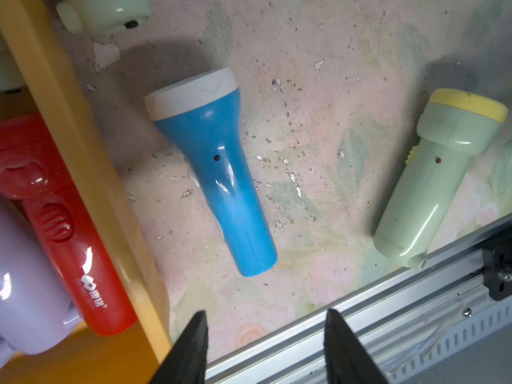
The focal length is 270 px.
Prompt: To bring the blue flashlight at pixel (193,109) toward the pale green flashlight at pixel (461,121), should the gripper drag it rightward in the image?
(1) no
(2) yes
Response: (2) yes

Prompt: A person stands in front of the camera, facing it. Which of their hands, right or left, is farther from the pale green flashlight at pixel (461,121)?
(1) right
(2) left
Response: (1) right

